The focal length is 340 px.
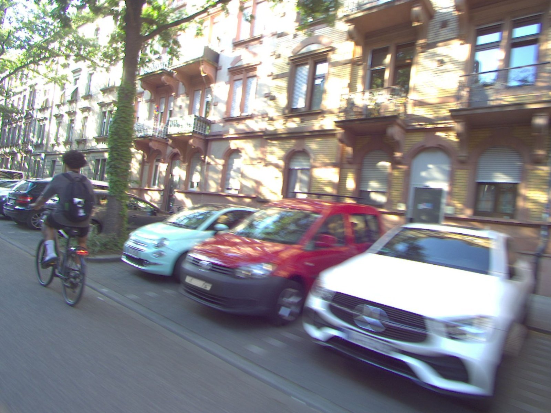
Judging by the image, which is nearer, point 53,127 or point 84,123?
point 84,123

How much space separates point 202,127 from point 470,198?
12983 millimetres

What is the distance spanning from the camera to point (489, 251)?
14.1ft

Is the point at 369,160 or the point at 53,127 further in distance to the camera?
the point at 53,127

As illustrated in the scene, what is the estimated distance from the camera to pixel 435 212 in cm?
1042

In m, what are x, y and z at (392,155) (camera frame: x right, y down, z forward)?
(3.98, -1.69, 11.39)

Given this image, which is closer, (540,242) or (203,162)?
(540,242)

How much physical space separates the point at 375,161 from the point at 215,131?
885 centimetres

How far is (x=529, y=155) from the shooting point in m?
8.81

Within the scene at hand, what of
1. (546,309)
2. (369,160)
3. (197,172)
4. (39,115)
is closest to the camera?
(546,309)

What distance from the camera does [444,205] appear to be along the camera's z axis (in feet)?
33.8

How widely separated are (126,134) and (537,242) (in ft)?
35.6

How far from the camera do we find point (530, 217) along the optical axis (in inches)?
340

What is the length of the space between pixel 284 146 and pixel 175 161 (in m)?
9.22

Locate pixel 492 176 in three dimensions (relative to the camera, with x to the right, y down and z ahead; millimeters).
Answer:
(6309, -849, 9498)

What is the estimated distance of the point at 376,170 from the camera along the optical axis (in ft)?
39.1

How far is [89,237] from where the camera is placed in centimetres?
506

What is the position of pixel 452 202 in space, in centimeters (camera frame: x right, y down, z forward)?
(535, -12, 994)

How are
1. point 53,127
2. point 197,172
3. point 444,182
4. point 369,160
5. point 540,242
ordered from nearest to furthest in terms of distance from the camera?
1. point 540,242
2. point 444,182
3. point 369,160
4. point 197,172
5. point 53,127

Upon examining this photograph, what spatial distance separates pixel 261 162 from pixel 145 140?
29.4 ft

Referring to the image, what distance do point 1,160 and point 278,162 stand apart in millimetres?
46047

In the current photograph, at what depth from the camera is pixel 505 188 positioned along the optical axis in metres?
9.49

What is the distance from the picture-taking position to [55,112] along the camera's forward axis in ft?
111
